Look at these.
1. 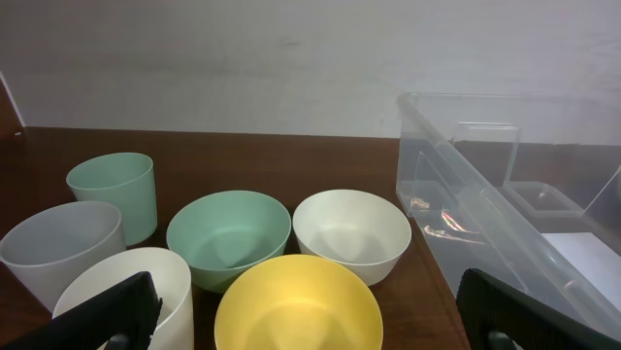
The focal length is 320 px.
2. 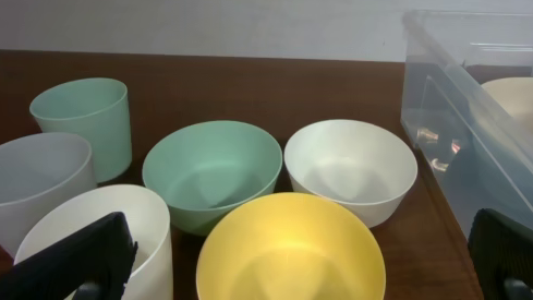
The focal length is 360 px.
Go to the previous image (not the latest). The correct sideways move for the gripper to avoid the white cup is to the right.
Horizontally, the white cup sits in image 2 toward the left.
